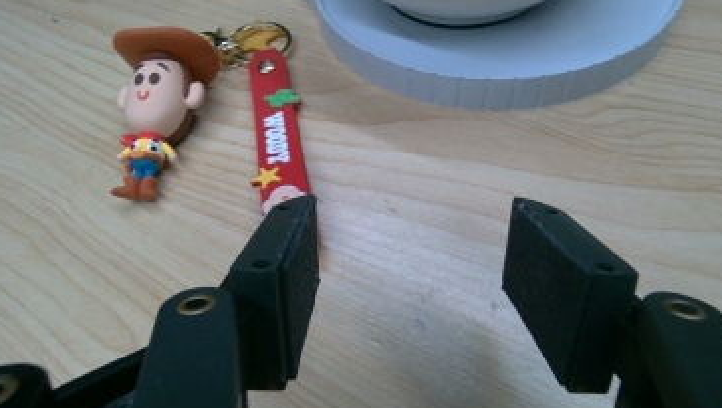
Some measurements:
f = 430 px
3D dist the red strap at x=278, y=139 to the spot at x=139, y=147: 5.1 centimetres.
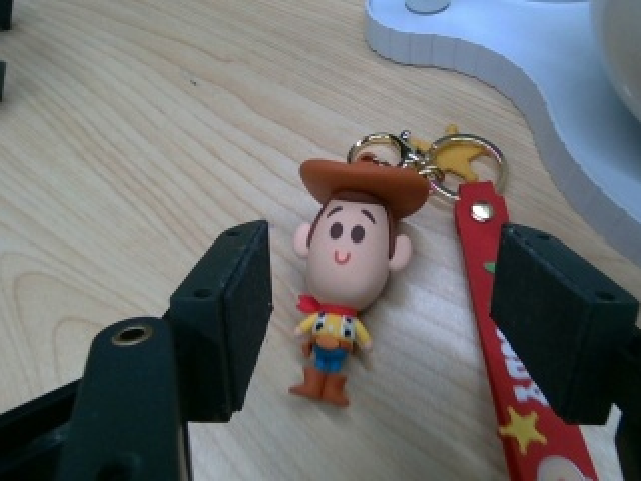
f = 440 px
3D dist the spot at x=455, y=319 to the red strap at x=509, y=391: 2.8 centimetres.
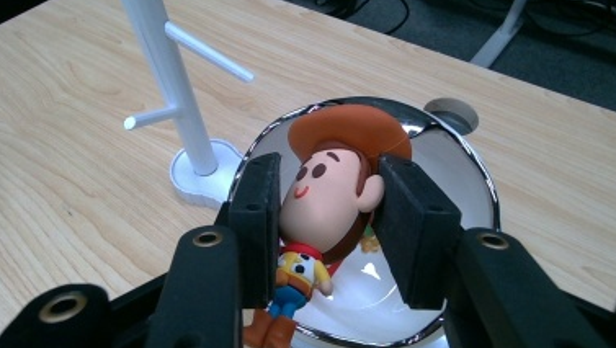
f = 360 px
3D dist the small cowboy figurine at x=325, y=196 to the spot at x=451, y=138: 10.4 centimetres.
